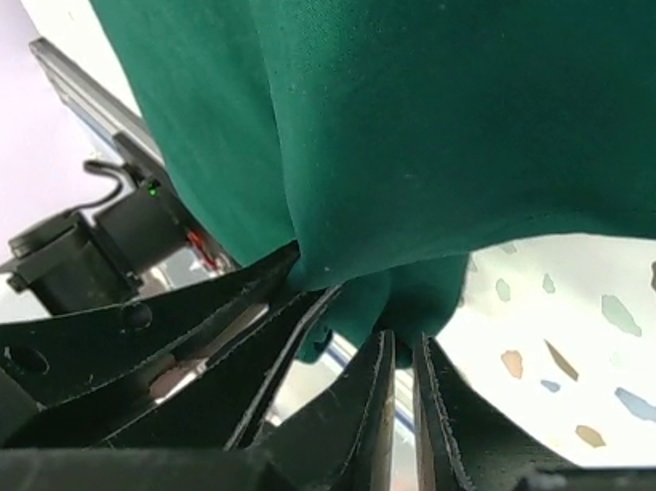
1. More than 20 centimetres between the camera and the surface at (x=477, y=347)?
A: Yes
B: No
A
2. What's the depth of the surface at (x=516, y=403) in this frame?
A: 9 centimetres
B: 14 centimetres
A
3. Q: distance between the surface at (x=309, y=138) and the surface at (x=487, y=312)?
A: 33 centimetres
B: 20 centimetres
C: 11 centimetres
C
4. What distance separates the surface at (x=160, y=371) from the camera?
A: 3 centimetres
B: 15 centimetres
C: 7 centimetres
B
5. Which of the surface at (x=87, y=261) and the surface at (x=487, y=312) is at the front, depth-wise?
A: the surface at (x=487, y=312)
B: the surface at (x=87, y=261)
A
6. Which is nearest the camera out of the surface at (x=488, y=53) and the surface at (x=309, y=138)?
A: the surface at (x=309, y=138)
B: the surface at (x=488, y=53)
B
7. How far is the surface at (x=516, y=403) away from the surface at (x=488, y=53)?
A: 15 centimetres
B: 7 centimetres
B
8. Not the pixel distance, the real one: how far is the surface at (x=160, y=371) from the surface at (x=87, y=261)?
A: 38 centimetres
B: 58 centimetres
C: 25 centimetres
A
